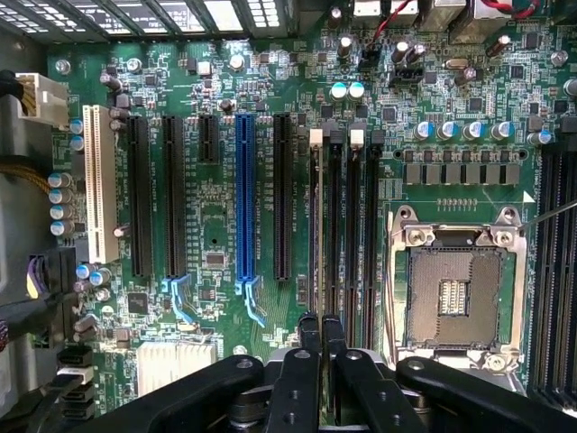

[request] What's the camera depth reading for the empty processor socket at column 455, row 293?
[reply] That's 197 millimetres.
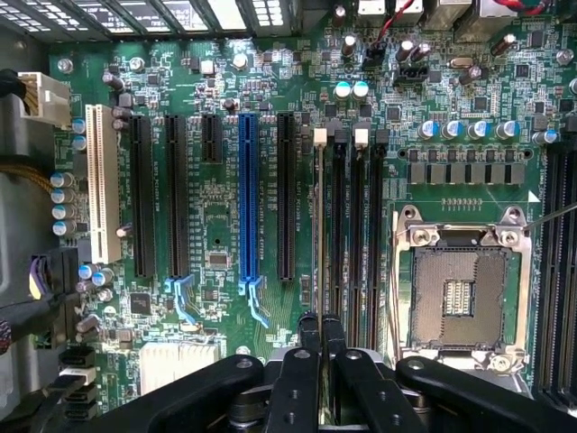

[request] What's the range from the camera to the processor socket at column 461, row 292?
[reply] Somewhere near 196 millimetres.
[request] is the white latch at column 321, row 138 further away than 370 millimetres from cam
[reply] No.
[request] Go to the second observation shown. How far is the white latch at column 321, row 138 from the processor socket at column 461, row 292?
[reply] Straight line: 115 millimetres.
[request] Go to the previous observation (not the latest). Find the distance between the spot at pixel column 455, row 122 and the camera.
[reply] Roughly 190 millimetres.
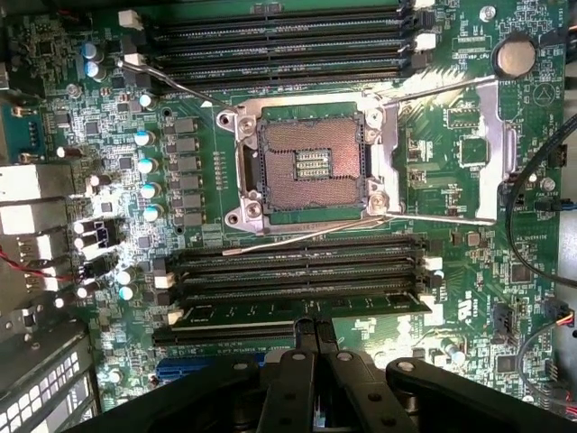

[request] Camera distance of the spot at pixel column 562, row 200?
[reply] Estimated at 200 millimetres.
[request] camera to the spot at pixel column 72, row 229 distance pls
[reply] 206 millimetres.
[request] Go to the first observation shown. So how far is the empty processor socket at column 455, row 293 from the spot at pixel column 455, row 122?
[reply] Best guess: 94 millimetres.
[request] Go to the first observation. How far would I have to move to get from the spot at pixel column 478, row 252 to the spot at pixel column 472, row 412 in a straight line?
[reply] Looks like 127 millimetres.
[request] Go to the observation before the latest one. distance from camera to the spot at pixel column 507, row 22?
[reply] It's 162 millimetres away.
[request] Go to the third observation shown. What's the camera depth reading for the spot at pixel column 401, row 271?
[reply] I'd estimate 205 millimetres.
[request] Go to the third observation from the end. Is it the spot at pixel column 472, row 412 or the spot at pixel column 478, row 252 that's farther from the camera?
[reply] The more distant is the spot at pixel column 478, row 252.
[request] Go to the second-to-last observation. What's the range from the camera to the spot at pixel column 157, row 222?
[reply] I'd estimate 203 millimetres.
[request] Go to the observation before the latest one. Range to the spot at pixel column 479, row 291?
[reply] Close to 194 millimetres.
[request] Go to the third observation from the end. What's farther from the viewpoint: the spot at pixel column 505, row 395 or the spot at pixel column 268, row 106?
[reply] The spot at pixel column 268, row 106 is further away.
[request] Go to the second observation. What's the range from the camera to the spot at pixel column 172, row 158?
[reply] Maybe 194 millimetres.
